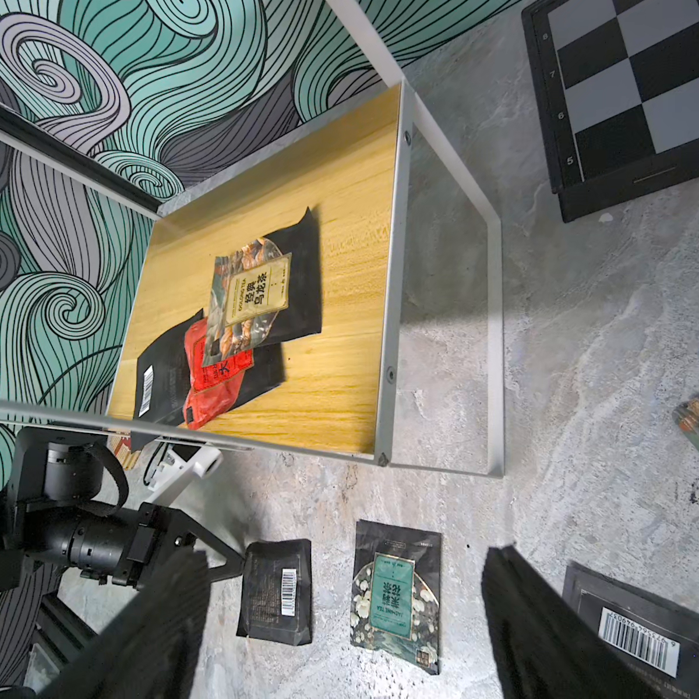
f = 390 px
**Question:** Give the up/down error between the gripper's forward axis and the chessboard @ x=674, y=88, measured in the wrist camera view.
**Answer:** 112 mm up

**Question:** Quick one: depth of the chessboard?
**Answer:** 246 mm

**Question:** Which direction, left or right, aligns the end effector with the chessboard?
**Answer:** right

